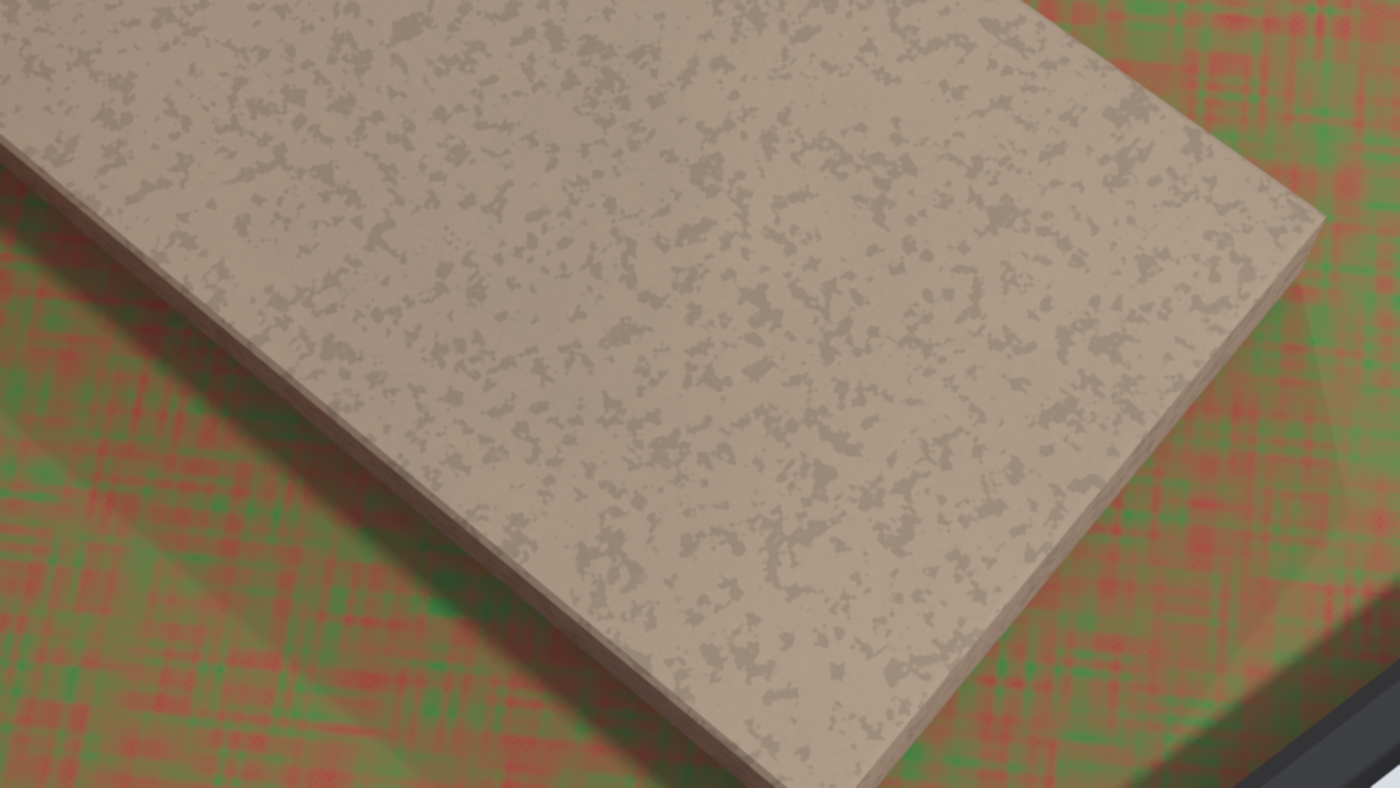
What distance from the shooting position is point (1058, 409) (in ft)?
0.959

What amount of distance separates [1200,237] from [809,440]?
5.4 cm

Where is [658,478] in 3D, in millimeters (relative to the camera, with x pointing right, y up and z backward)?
(-5, -10, -292)

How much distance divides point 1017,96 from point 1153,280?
2.9 centimetres

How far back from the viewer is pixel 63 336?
32.5cm

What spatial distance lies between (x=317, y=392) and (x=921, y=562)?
7.5cm

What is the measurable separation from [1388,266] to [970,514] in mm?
71

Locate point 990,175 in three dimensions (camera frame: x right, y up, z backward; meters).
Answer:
(0.036, 0.027, -0.302)

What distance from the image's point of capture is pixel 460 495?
29.3 centimetres

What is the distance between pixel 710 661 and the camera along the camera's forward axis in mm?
285

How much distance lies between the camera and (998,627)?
0.968 ft

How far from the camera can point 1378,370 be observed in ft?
1.027

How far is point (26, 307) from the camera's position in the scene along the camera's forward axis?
326mm

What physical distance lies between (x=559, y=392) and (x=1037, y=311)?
0.191ft

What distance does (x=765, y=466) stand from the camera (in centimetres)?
29.2

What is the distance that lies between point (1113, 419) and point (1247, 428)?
2.8cm

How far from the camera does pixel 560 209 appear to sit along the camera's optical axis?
0.998 feet

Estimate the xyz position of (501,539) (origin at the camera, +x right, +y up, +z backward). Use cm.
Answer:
(-2.3, -1.7, -29.1)
